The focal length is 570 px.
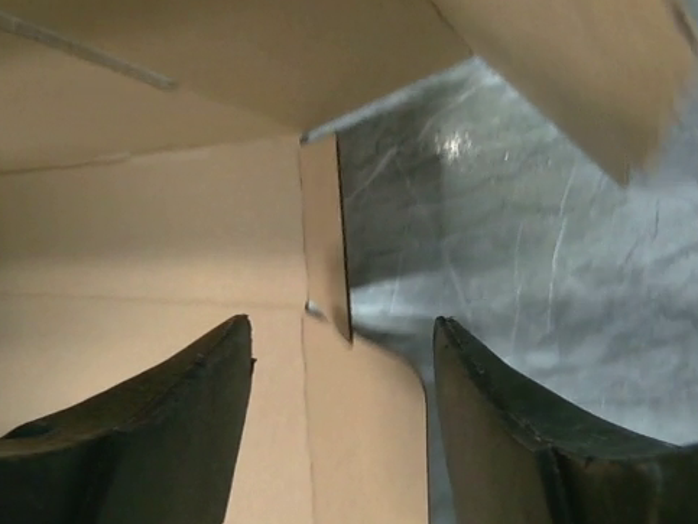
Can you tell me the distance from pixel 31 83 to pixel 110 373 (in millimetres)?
151

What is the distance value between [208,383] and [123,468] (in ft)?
0.122

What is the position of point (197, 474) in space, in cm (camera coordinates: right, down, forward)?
(-2.8, 3.9, 10.4)

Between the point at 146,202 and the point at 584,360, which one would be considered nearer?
the point at 584,360

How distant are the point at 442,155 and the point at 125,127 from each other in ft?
0.340

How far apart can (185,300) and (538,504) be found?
19.1cm

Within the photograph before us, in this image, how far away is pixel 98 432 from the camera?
0.076 meters

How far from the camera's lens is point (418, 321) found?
190 mm

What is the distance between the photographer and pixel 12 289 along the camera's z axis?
0.907ft

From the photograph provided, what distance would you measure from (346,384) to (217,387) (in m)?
0.095

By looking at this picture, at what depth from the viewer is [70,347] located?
26.4 cm

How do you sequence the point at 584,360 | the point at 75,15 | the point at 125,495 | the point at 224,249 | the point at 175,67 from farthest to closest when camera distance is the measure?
the point at 224,249 → the point at 584,360 → the point at 175,67 → the point at 75,15 → the point at 125,495

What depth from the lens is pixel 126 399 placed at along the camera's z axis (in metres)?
0.091

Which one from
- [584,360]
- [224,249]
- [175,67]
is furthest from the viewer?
[224,249]

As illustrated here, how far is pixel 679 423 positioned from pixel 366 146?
0.127 meters

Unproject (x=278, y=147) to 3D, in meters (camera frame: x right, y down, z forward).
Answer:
(-0.025, -0.041, 0.204)

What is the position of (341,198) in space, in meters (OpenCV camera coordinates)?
(-0.002, -0.022, 0.196)

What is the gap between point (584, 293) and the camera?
0.547 ft

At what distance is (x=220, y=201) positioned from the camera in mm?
217

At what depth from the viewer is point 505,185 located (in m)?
0.172

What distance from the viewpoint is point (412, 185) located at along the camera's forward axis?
0.185m

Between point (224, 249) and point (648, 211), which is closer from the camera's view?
point (648, 211)

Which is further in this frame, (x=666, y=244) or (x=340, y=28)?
(x=666, y=244)
